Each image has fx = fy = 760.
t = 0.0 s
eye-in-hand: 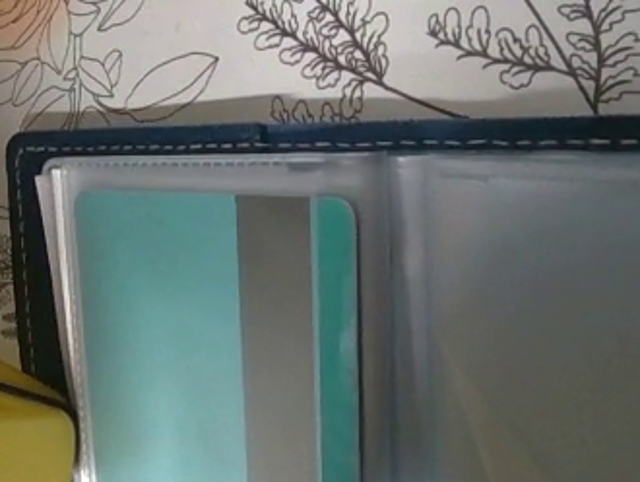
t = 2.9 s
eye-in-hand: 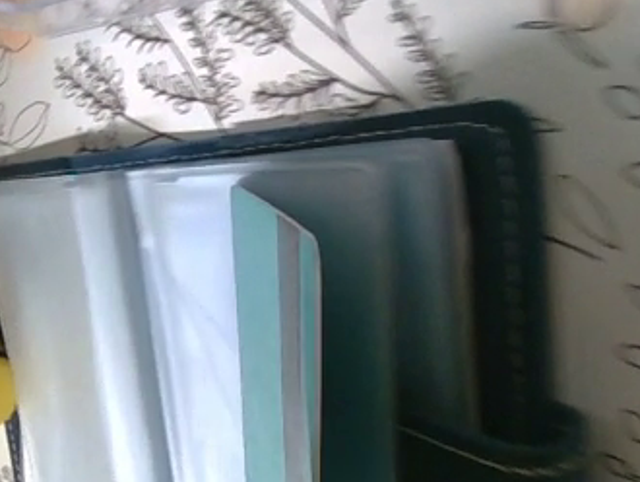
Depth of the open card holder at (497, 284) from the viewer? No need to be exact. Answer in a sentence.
The camera sees the open card holder at (497, 284) at a depth of 10 centimetres.
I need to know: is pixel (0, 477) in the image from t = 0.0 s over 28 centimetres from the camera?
no
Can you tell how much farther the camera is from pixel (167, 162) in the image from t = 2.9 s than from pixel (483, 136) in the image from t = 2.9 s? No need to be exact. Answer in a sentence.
Relative to pixel (483, 136) in the image from t = 2.9 s, pixel (167, 162) in the image from t = 2.9 s is further back by 4 centimetres.
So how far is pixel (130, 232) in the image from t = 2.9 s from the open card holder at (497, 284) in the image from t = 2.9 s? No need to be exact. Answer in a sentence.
The direct distance between pixel (130, 232) in the image from t = 2.9 s and the open card holder at (497, 284) in the image from t = 2.9 s works out to 7 centimetres.
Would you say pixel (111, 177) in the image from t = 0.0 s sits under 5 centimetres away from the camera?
no
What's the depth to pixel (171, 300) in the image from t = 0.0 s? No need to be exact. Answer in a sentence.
The camera sees pixel (171, 300) in the image from t = 0.0 s at a depth of 11 centimetres.
